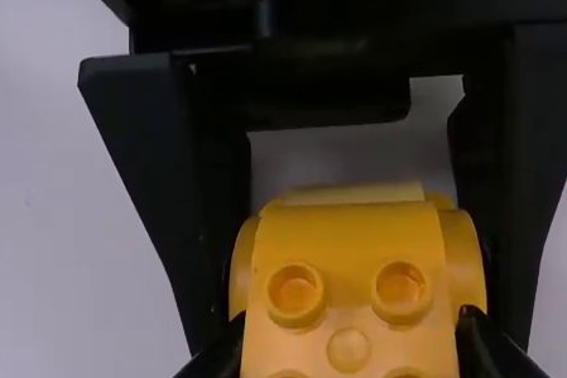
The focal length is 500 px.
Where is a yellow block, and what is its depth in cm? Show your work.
Pixel: (351, 287)
Endpoints: (246, 319), (455, 319)
Size in the image = 455 − 246 = 209 px
Physical size ≈ 3.4 cm
Distance = focal length × physical size / size in the image = 500 × 3.4 / 209 = 8.1 cm
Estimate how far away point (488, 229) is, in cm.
11.0
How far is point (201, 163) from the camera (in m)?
0.10
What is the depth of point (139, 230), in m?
0.15
